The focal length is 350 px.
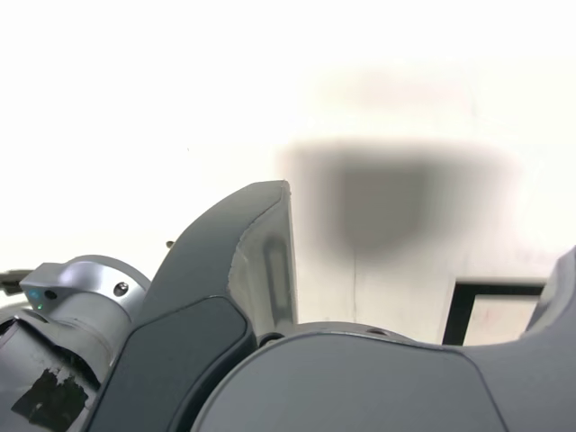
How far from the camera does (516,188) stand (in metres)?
0.24

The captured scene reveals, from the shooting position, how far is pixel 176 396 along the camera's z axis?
0.06 meters

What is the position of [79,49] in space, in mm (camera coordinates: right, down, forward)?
(-133, -108, 225)

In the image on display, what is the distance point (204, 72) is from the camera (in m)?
0.22

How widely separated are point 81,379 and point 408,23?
12.57 inches

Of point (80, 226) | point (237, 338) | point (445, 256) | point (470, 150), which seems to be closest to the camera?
point (237, 338)

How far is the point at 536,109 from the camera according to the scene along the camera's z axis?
211mm

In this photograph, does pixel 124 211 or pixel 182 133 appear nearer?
pixel 182 133

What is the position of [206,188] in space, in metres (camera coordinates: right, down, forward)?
(-0.059, -0.021, 0.264)

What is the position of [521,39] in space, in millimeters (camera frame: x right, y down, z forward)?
(132, -99, 195)

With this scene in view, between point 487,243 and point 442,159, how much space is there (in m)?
0.08

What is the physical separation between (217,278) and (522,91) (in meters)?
0.22

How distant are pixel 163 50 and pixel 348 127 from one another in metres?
0.13

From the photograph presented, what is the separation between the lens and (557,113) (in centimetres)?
21.0

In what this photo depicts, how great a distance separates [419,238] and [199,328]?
8.95 inches

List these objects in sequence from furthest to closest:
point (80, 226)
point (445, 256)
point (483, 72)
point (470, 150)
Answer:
point (80, 226), point (445, 256), point (470, 150), point (483, 72)

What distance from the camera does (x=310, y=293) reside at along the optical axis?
0.30 m

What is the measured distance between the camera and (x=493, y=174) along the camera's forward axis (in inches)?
9.17

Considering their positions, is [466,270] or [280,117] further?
[466,270]

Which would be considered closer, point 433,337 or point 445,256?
point 445,256

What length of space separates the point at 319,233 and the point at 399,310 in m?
0.10

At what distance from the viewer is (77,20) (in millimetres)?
217

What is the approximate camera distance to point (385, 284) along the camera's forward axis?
28.7 cm
